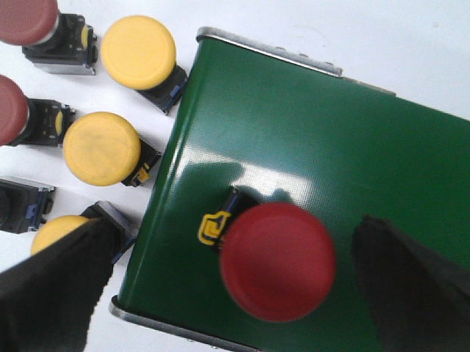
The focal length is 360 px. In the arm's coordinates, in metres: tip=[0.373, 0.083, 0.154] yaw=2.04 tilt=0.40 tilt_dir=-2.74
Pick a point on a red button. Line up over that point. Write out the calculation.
Red button: at (276, 260)
Going straight down, the gripper lands at: (231, 248)
Offset right in the picture ≈ 0.017 m
Offset up in the picture ≈ -0.004 m
Picture right, in the arm's axes = (cos(yaw), sin(yaw)) = (cos(2.04), sin(2.04)) = (-0.452, 0.892)
Picture up, in the arm's axes = (-sin(yaw), cos(yaw)) = (-0.892, -0.452)
Move = offset right * picture right + offset up * picture up = 0.017 * (-0.452, 0.892) + (-0.004) * (-0.892, -0.452) = (-0.004, 0.017) m
Target = tip + move = (0.373, 0.083) + (-0.004, 0.017) = (0.369, 0.100) m
Distance to move = sqrt((-0.004)^2 + 0.017^2) = 0.017 m
Lined up to begin with (within 0.02 m)? 0.017 < 0.02, so yes
